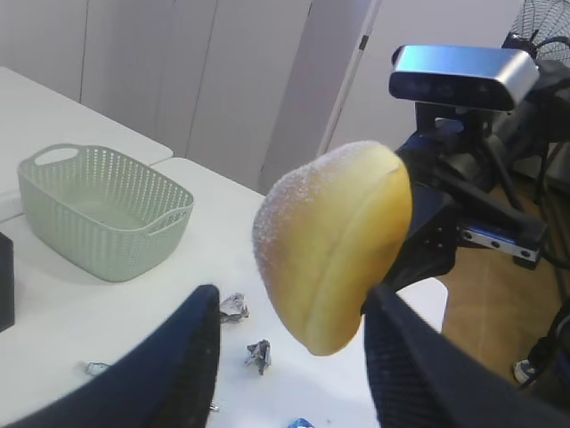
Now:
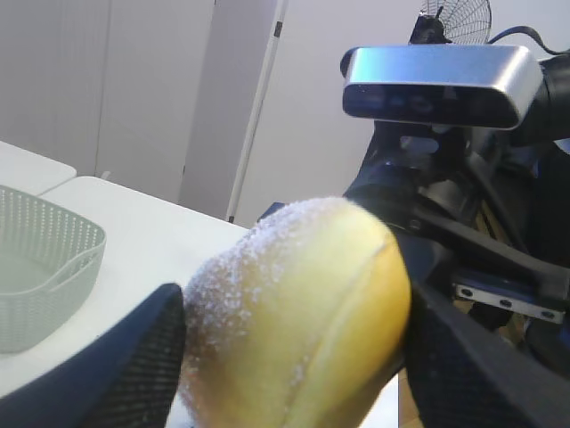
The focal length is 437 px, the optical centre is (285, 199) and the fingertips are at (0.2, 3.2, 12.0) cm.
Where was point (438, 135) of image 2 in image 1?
[460, 115]
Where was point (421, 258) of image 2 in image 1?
[433, 203]
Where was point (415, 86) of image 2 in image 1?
[440, 75]
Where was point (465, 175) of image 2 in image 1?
[482, 151]
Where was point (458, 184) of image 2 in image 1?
[475, 157]
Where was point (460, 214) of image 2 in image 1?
[472, 178]
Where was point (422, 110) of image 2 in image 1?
[446, 94]
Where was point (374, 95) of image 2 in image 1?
[412, 81]
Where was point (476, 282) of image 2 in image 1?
[476, 228]
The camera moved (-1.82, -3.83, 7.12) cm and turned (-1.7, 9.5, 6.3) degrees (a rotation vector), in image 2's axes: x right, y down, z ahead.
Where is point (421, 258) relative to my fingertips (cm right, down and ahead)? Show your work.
Same point in image 1: (433, 203)
Lens distortion: small
With the camera's turn undone = (433, 203) rotated by (1.7, -9.5, -6.3) degrees = (355, 178)
Parallax in y = 178 - 258 = -80 px
Pixels from centre = 178 - 199 = -21 px
Depth = (focal length * move down - pixels from centre * move ahead) / parallax = (437 * (-3.83) - (-21) * 7.12) / (-80) = (-1673.71 - (-149.52)) / (-80) = -1524.19 / (-80) = 19.1 cm
Right of the camera = (x - centre x) * depth / focal length = (421 - 285) * 19.1 / 437 = 5.9 cm
Down from the camera = (y - centre y) * depth / focal length = (258 - 199) * 19.1 / 437 = 2.6 cm
From the fingertips = (right, down, depth) - fingertips = (5.9, 2.6, 19.1) - (0.2, 3.2, 12.0) = (5.7, -0.6, 7.1) cm
Between the fingers? no
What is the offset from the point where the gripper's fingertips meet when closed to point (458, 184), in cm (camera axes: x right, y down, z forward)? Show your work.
Same point in image 1: (475, 157)
Lens distortion: small
With the camera's turn undone = (475, 157) rotated by (1.7, -9.5, -6.3) degrees = (389, 131)
Parallax in x = 389 - 458 = -69 px
Pixels from centre = 389 - 285 = 104 px
Depth = (focal length * move right - pixels from centre * move ahead) / parallax = (437 * (-1.82) - 104 * 7.12) / (-69) = (-795.34 - 740.48) / (-69) = -1535.82 / (-69) = 22.3 cm
Right of the camera = (x - centre x) * depth / focal length = (458 - 285) * 22.3 / 437 = 8.8 cm
Down from the camera = (y - centre y) * depth / focal length = (184 - 199) * 22.3 / 437 = -0.8 cm
From the fingertips = (right, down, depth) - fingertips = (8.8, -0.8, 22.3) - (0.2, 3.2, 12.0) = (8.6, -4.0, 10.3) cm
Between the fingers? no
